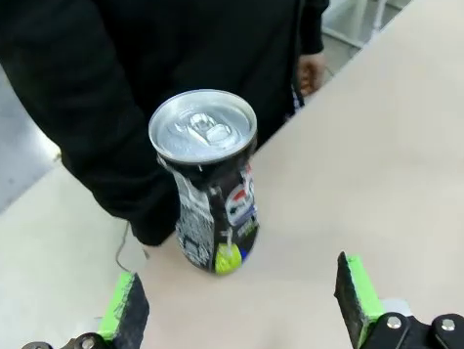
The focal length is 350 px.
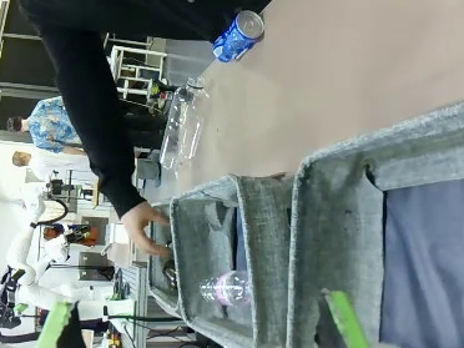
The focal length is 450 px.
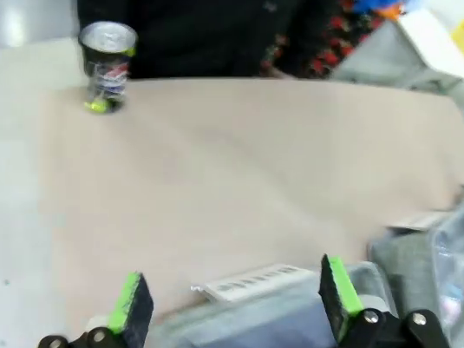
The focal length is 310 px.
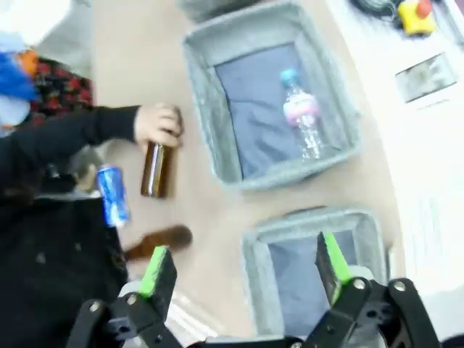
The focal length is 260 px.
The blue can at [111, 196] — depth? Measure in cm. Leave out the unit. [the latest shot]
53.2
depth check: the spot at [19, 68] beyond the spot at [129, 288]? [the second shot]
yes
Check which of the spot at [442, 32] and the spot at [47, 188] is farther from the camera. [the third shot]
spot at [442, 32]
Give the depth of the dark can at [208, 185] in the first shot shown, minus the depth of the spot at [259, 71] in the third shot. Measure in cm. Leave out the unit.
-41.6
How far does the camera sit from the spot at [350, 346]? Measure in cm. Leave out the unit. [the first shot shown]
20.1
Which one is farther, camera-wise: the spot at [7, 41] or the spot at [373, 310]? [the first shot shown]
spot at [7, 41]
